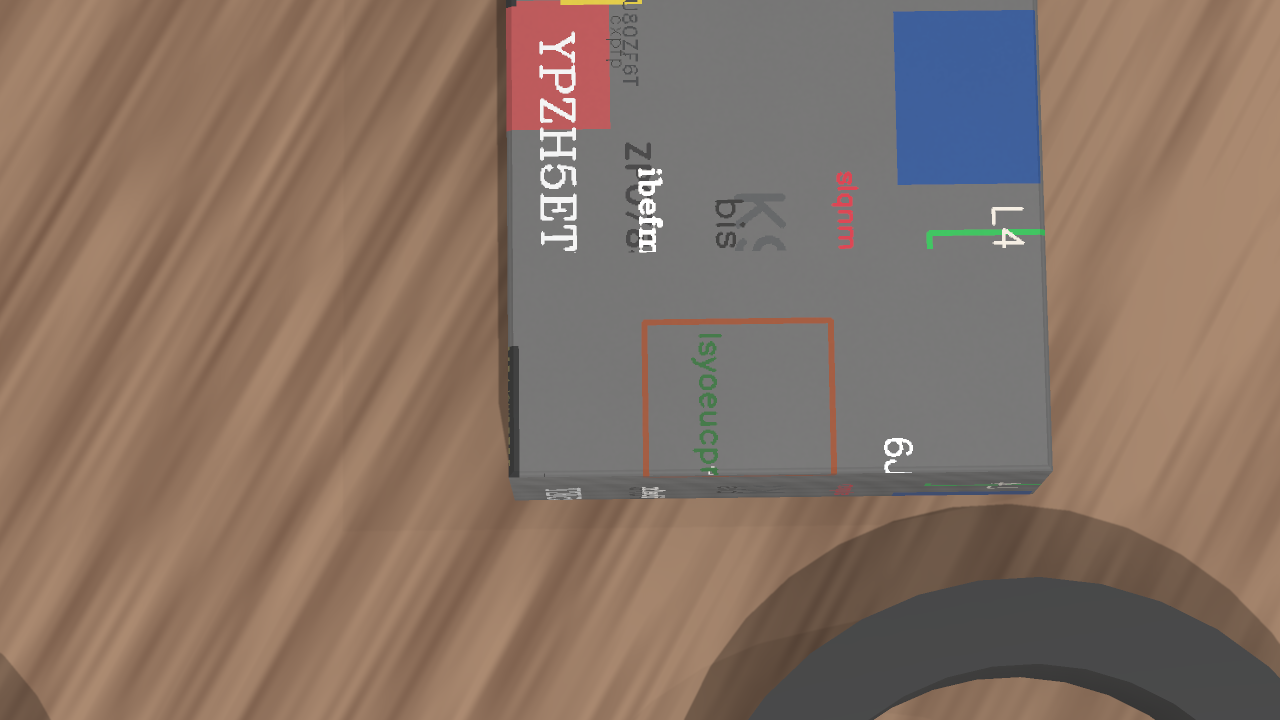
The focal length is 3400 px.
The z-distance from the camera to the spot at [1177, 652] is 0.479m.
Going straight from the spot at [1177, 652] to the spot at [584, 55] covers 0.120m.
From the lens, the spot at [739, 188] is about 0.488m away.
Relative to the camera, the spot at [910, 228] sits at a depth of 0.487m.
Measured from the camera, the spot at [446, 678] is 0.503m away.
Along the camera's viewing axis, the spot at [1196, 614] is 0.504m out.
